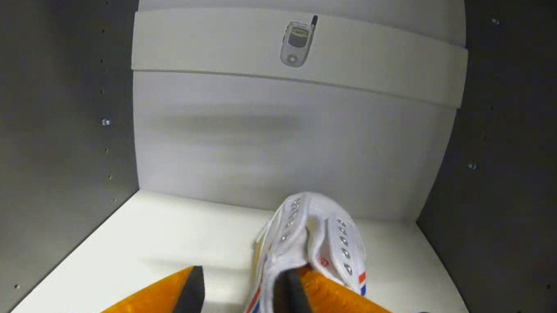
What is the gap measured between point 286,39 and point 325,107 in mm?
80

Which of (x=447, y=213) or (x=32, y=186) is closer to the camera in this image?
(x=32, y=186)

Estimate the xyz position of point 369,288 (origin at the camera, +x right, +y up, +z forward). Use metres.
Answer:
(0.075, -0.119, 0.182)

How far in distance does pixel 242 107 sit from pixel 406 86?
0.531 ft

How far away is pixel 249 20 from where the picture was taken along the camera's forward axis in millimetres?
215

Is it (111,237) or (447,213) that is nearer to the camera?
(111,237)

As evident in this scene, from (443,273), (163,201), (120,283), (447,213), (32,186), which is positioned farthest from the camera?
(163,201)

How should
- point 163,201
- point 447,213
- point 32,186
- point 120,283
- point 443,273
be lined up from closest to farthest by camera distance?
1. point 32,186
2. point 120,283
3. point 443,273
4. point 447,213
5. point 163,201

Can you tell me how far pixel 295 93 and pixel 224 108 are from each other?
0.07m

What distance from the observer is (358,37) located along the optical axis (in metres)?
0.22

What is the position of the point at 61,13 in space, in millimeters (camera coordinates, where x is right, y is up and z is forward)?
(-148, 117, 115)

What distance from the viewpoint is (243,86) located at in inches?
9.50

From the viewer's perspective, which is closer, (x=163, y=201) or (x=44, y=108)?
(x=44, y=108)

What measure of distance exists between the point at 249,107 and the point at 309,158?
0.08m

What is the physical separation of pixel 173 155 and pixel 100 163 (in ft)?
0.27

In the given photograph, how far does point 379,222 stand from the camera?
28.5cm

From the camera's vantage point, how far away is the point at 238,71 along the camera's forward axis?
0.23m

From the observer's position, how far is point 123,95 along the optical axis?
229 mm

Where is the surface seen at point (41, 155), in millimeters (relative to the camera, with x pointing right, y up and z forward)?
(-162, 0, 133)

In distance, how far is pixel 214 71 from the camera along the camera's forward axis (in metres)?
0.24

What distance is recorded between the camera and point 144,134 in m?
0.26

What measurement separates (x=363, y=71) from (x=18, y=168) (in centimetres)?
28.8

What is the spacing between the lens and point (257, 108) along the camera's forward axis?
24.9cm
